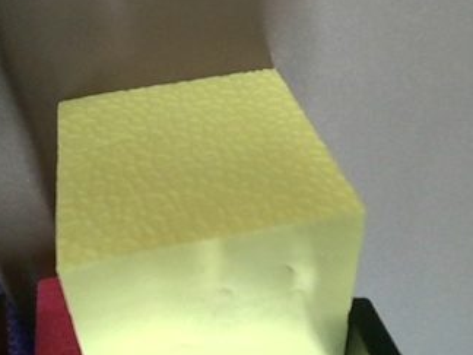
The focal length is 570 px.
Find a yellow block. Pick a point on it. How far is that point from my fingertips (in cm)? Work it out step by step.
Where the fingertips would meet: at (173, 329), depth: about 16.4 cm
Yellow block: at (209, 215), depth: about 11.2 cm
Forward = object depth - fingertip depth = 11.2 - 16.4 = -5.2 cm
Right of the fingertips: about 1.0 cm
Down from the fingertips: about -4.3 cm
Distance = sqrt(forward^2 + right^2 + down^2) = sqrt((-5.2)^2 + 1.0^2 + (-4.3)^2) = 6.8 cm
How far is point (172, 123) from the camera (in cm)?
13.9
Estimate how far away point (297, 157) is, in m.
0.126
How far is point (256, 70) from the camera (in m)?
0.158
